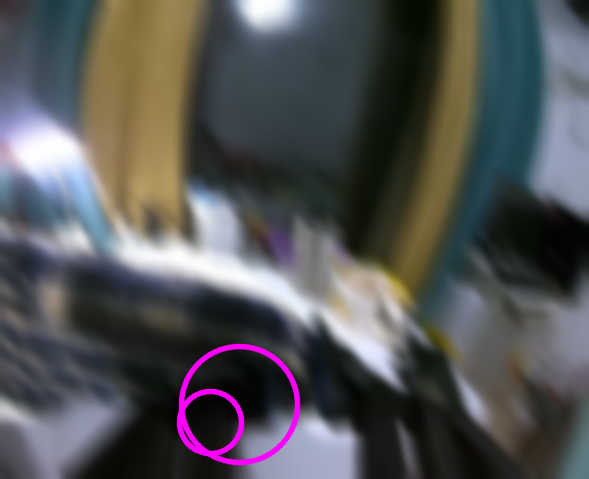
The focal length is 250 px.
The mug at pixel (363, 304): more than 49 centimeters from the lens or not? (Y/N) N
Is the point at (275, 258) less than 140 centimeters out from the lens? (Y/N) Y
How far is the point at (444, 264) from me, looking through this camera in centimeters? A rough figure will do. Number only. 71
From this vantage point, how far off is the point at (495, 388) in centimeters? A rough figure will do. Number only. 96
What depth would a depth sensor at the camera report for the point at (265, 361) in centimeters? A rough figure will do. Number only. 8
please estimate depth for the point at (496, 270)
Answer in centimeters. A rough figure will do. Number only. 81
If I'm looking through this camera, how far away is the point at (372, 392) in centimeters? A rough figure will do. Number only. 6
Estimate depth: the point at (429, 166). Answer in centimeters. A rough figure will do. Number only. 59
